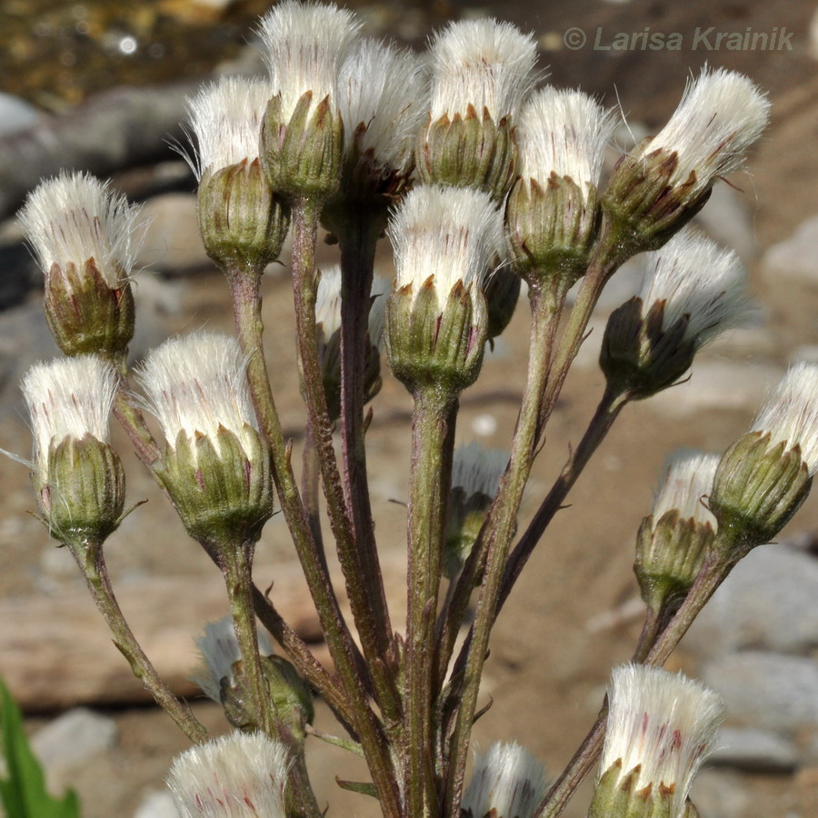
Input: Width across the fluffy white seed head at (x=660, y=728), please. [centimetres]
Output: Just about 0.8 cm.
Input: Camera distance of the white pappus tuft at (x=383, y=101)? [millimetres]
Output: Around 124 mm.
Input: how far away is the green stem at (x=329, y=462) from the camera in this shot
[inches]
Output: Roughly 4.8 in from the viewpoint.
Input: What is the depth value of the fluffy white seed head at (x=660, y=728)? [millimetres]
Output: Maybe 117 mm.
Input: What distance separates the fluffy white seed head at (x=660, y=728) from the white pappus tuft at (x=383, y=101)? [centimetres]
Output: Straight line: 4.9 cm.
